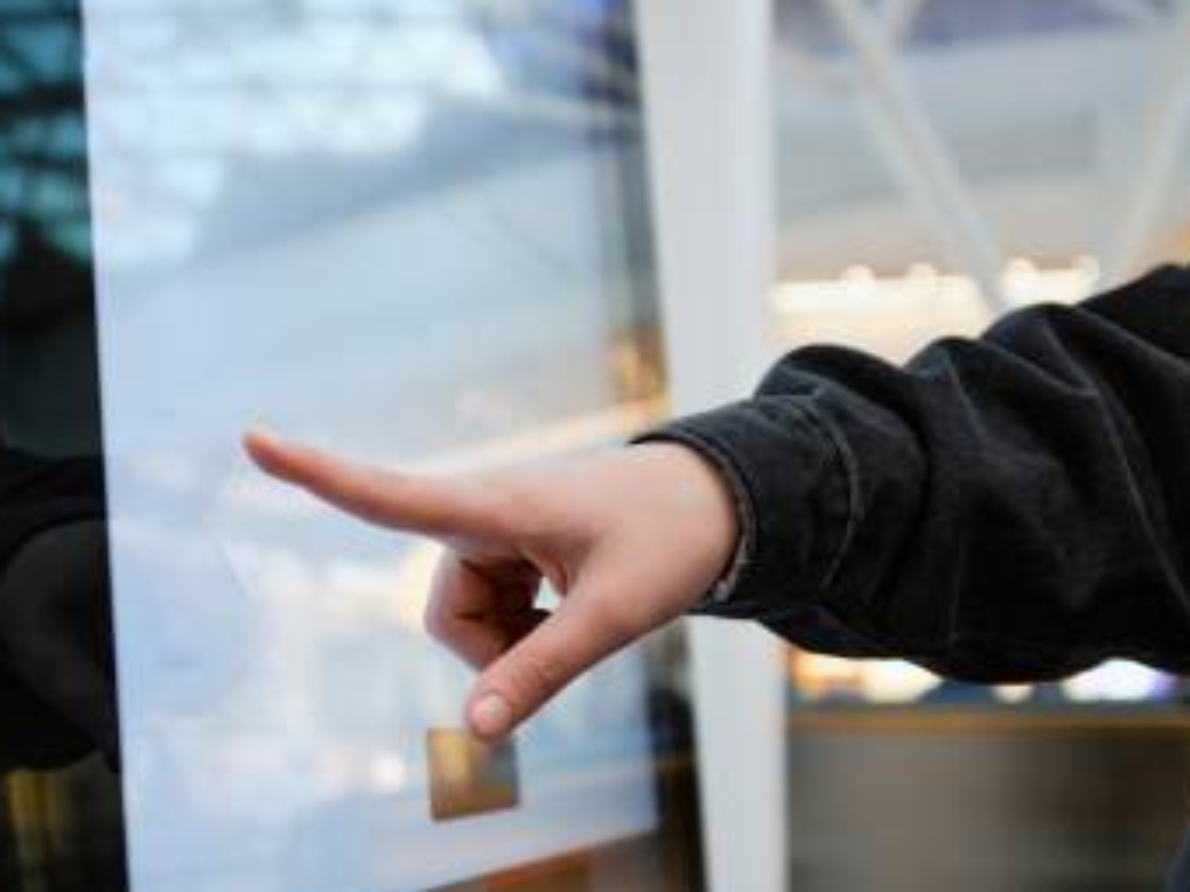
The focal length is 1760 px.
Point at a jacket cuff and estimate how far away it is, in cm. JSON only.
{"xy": [771, 498], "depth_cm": 66.1}
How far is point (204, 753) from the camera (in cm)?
96.8
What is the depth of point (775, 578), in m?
0.675
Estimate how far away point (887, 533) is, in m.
0.695
